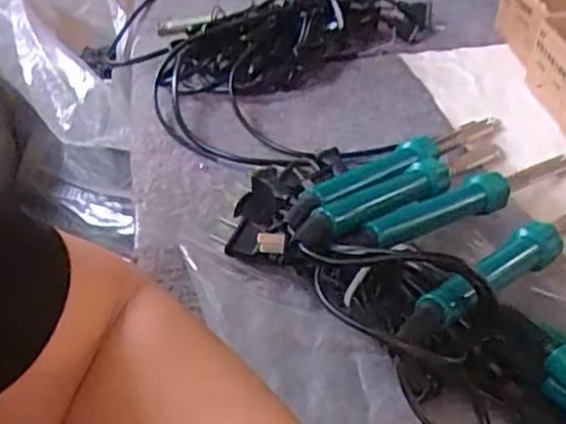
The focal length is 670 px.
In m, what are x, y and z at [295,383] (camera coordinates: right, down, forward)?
(0.006, 0.087, 0.333)

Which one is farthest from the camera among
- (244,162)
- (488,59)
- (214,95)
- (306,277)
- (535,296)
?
(488,59)

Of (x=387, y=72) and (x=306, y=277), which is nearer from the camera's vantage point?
(x=306, y=277)

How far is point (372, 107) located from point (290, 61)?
8.2cm

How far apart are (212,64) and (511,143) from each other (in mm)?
246

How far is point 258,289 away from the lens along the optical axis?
38.0 centimetres

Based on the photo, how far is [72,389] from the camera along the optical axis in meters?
0.276

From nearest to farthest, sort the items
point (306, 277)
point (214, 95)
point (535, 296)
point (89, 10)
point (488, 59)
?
1. point (535, 296)
2. point (306, 277)
3. point (214, 95)
4. point (488, 59)
5. point (89, 10)

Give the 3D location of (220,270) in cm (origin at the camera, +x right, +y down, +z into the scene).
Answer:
(-3.7, 3.5, 39.1)

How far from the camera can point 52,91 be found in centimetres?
59.4

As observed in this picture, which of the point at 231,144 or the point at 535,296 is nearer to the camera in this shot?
the point at 535,296

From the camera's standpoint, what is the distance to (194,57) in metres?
0.561

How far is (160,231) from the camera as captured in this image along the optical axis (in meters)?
0.435

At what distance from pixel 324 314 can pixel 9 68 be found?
0.465m

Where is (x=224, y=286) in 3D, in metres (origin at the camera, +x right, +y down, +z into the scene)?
(-0.034, 0.043, 0.383)

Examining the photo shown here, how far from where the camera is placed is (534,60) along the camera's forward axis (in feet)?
1.787

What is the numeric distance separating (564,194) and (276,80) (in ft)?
0.793

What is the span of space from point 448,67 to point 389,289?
12.67 inches

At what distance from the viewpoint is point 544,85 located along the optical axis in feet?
1.742

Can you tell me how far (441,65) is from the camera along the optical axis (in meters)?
0.603

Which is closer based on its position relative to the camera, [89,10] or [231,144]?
[231,144]

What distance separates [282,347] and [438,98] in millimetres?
303

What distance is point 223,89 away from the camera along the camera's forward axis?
1.806ft
